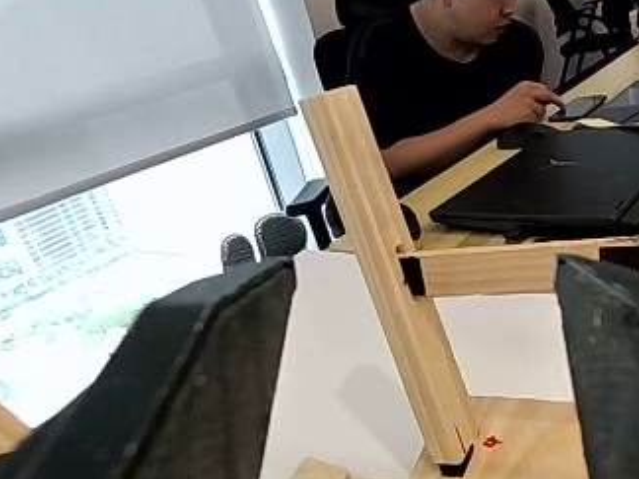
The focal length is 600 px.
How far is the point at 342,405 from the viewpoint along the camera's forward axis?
452mm

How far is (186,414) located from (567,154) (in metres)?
0.81

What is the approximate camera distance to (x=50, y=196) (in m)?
1.54

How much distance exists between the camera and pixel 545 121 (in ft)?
3.50

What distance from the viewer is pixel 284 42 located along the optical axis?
1791 millimetres

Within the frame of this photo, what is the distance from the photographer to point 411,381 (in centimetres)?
31.2

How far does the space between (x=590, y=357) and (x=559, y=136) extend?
0.88 m

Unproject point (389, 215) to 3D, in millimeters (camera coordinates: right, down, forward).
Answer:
(35, -12, 293)

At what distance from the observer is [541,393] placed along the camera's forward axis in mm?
389

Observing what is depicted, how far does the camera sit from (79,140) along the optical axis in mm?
1587

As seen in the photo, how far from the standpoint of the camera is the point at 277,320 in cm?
9.5

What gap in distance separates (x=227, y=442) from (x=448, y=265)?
0.23m

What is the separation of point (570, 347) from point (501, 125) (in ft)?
3.17

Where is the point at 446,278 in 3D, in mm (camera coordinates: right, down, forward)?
(63, 20, 293)

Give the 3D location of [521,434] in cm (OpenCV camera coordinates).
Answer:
(11.4, 11.1, 32.6)

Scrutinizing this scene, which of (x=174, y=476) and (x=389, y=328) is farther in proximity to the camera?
(x=389, y=328)

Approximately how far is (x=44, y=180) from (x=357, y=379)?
1.27 m

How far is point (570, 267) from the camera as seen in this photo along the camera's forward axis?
3.57 inches

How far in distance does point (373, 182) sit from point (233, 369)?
21.9 cm
